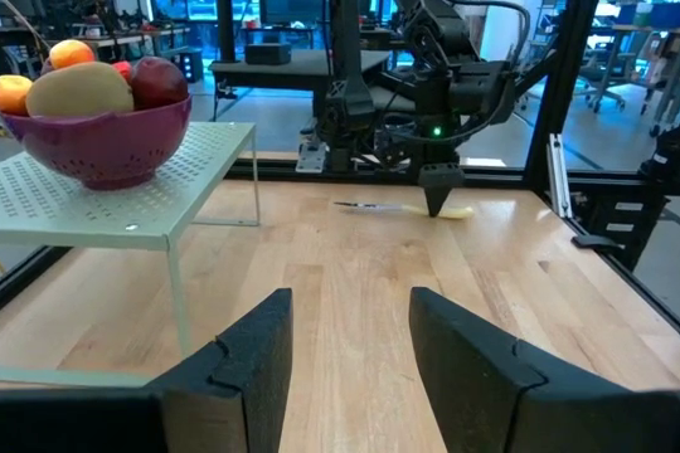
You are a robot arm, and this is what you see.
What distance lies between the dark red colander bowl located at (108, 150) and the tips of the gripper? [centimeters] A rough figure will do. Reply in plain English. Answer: Straight-line range from the fingertips to the dark red colander bowl located at (108, 150): 26 centimeters.
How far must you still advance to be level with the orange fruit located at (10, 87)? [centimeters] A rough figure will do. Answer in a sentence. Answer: Looking down the gripper's axis, the fingertips are behind the orange fruit located at (10, 87) by 21 centimeters.
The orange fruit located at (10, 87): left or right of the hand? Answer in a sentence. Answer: With the gripper as reference, the orange fruit located at (10, 87) sits to the left.
